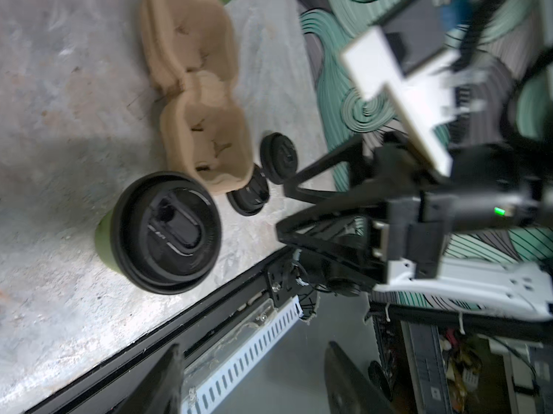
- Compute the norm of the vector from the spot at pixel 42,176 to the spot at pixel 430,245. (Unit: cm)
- About 31 centimetres.
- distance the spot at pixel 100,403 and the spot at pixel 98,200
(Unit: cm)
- About 18 centimetres.
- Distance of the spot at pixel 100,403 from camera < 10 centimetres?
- No.
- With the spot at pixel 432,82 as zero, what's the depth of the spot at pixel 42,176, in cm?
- About 6 centimetres.
